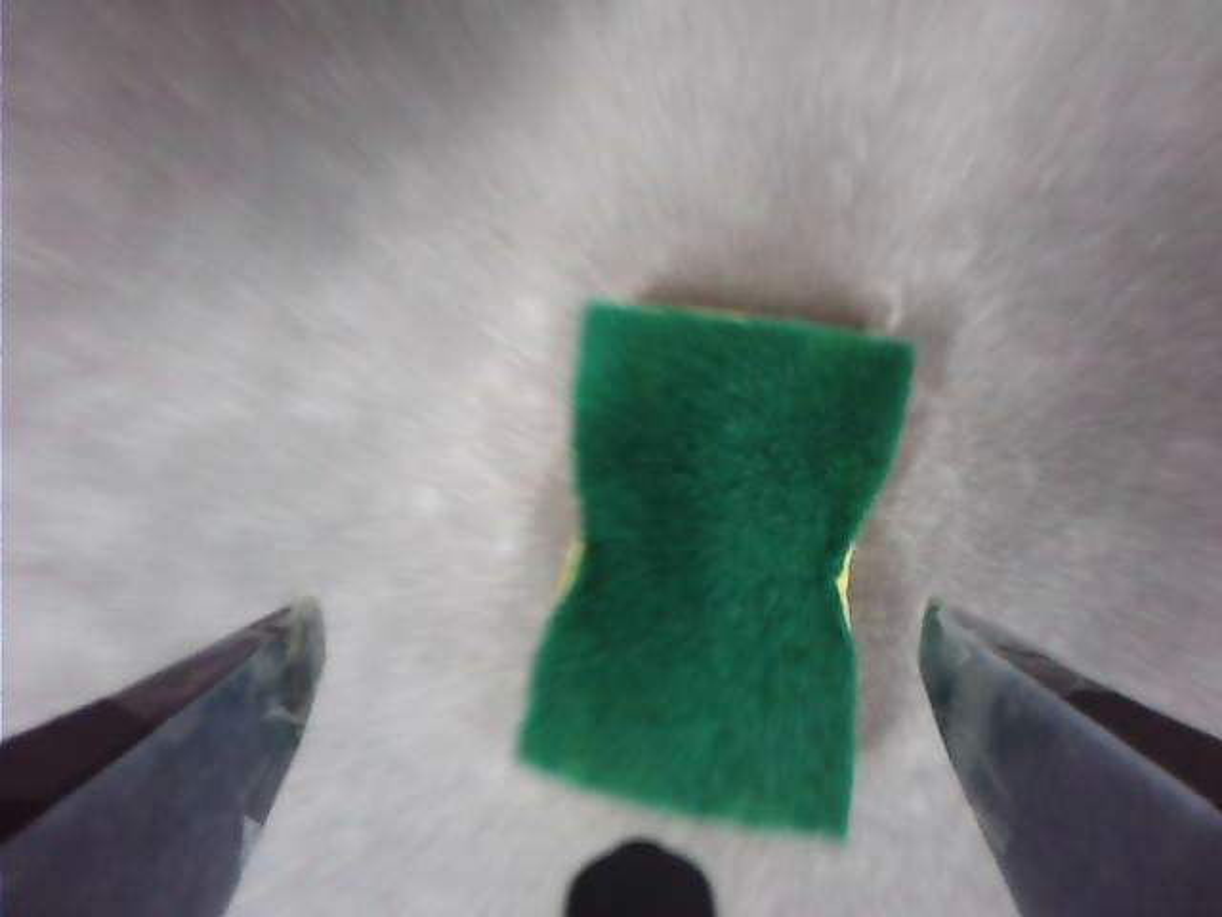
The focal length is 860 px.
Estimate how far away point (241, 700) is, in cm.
10.5
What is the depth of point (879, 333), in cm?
19.8
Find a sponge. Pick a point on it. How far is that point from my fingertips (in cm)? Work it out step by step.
Where the fingertips would meet: at (625, 622), depth ≈ 13.4 cm
Sponge: at (716, 554), depth ≈ 17.1 cm
Forward = object depth − fingertip depth = 17.1 − 13.4 = 3.7 cm
Right of the fingertips ≈ 1.8 cm
Down from the fingertips ≈ -0.6 cm
Total distance = √(forward² + right² + down²) = √(3.7² + 1.8² + (-0.6)²) = 4.2 cm
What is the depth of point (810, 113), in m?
0.202
